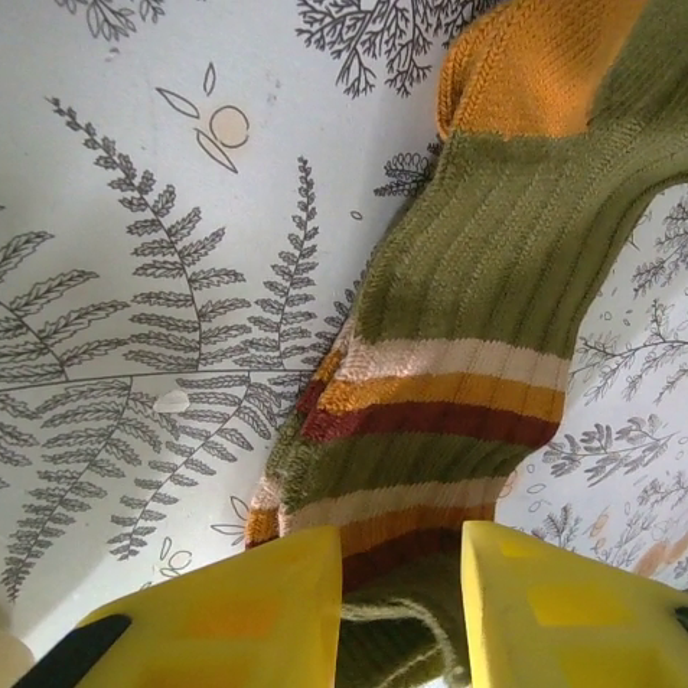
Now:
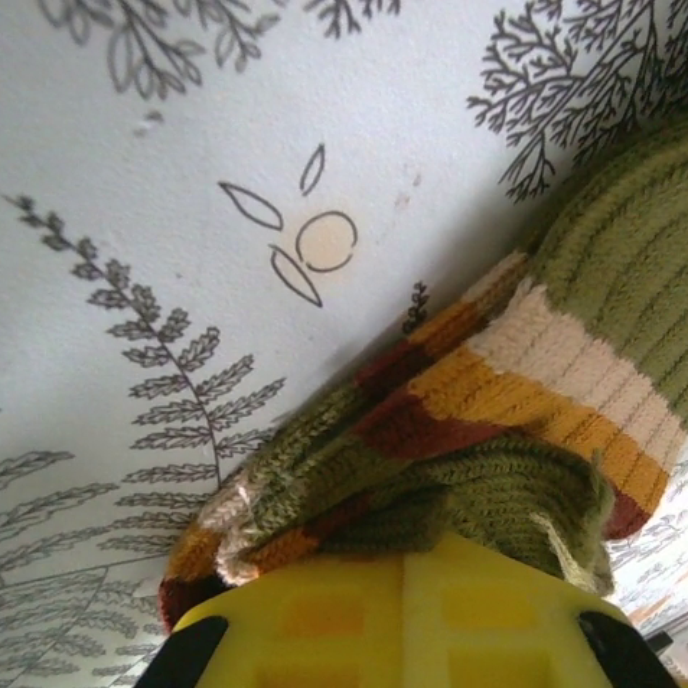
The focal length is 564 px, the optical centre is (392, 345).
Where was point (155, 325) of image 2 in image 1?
[134, 181]
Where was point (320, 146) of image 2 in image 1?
[210, 64]
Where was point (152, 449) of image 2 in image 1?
[146, 276]
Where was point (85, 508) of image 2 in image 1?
[111, 320]
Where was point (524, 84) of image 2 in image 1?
[330, 18]
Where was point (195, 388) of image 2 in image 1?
[166, 230]
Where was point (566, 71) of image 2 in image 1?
[357, 8]
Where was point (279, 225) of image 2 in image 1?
[197, 115]
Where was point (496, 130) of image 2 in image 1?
[321, 49]
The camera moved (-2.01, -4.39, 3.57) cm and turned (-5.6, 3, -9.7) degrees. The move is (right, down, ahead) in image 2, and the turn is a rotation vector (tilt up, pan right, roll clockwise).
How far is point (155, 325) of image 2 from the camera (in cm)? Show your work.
Same point in image 1: (134, 181)
Lens distortion: small
Without the rotation = (134, 181) rotated by (5.6, -3, 9.7) degrees = (125, 67)
Parallax in y = 67 - 325 = -258 px
Pixels from centre = 67 - 345 = -278 px
Depth = (focal length × move down - pixels from centre × move ahead) / parallax = (564 × (-4.39) - (-278) × 3.57) / (-258) = (-2475.96 - (-992.46)) / (-258) = -1483.5 / (-258) = 5.8 cm
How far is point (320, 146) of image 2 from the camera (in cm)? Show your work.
Same point in image 1: (210, 64)
Lens distortion: small
Without the rotation = (210, 64) rotated by (5.6, -3, 9.7) degrees = (224, -46)
Parallax in y = -46 - 146 = -192 px
Pixels from centre = -46 - 345 = -391 px
Depth = (focal length × move down - pixels from centre × move ahead) / parallax = (564 × (-4.39) - (-391) × 3.57) / (-192) = (-2475.96 - (-1395.87)) / (-192) = -1080.09 / (-192) = 5.6 cm
